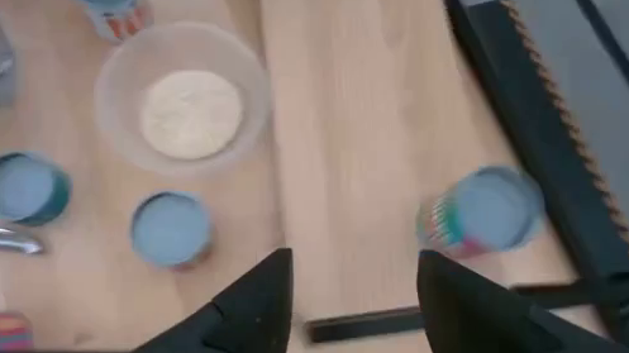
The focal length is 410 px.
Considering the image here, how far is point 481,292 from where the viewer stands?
74 millimetres

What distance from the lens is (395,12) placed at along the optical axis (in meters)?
0.440

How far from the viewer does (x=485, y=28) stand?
47.7 cm

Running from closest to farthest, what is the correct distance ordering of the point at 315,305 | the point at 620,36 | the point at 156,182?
1. the point at 315,305
2. the point at 156,182
3. the point at 620,36

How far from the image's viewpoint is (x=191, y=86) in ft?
1.380

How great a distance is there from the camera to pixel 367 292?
1.145 feet

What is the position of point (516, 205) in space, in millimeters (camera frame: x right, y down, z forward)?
(151, 22, 304)

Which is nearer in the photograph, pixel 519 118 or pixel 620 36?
pixel 519 118

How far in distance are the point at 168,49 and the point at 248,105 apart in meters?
0.096

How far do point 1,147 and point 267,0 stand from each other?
0.967 feet

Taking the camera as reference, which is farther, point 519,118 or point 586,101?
point 586,101

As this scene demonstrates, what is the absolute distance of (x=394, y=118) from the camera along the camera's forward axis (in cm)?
40.2

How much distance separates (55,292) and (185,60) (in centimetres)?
24.9

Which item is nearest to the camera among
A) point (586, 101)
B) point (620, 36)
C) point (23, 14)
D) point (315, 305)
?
point (315, 305)

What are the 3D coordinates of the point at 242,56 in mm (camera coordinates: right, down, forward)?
(-74, -124, 430)

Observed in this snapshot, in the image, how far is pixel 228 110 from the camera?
419mm

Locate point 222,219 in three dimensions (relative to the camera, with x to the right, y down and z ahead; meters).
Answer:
(-0.089, 0.042, 0.397)

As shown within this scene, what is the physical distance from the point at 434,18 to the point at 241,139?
242mm

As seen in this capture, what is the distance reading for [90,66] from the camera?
1.401 feet

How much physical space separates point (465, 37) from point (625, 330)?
347mm

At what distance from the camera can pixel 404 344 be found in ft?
1.255

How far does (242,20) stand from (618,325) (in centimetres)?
50.4

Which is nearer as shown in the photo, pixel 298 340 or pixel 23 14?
pixel 298 340
